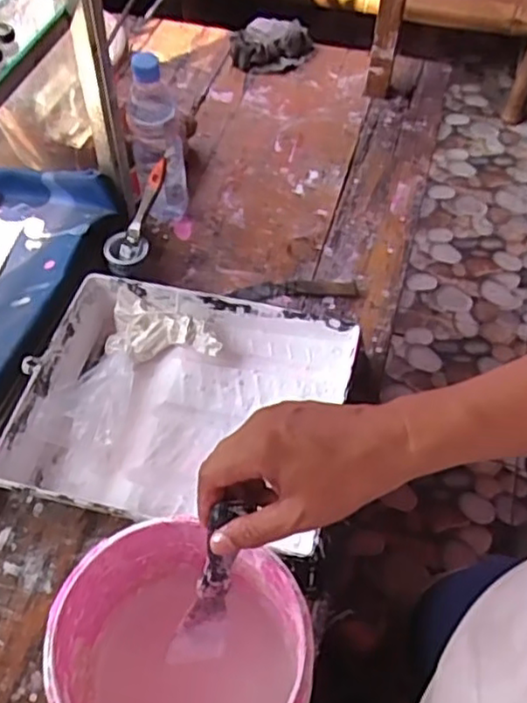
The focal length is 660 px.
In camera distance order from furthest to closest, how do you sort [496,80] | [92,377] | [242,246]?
1. [496,80]
2. [242,246]
3. [92,377]

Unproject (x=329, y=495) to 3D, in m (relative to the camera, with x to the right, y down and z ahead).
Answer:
(0.039, 0.087, 0.392)

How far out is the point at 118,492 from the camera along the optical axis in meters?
0.689

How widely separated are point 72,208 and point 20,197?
95 millimetres

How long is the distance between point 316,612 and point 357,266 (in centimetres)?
48.5

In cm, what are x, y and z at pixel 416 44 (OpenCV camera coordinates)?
(51.4, -104.1, 233.0)

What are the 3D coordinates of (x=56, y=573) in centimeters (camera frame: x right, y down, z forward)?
(-21.4, 22.9, 65.5)

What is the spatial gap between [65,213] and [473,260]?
141.5cm

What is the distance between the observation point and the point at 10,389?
734 millimetres

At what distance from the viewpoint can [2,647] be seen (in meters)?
0.607

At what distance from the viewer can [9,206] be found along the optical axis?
93.1cm

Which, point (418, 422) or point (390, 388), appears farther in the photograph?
point (390, 388)

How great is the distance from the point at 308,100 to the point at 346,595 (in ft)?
3.242

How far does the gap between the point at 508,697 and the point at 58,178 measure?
80.4 cm

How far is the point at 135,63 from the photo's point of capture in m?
0.795

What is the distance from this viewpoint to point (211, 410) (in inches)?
29.53

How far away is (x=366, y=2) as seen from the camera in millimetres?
2254

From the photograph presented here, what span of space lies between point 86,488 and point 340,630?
74.2cm

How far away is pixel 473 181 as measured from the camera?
2215 mm

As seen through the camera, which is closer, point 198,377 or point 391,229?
point 198,377

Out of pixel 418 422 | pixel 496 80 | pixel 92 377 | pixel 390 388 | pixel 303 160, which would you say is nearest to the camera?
pixel 418 422

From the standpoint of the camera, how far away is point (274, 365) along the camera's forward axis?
785 mm

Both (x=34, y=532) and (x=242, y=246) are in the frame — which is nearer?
(x=34, y=532)
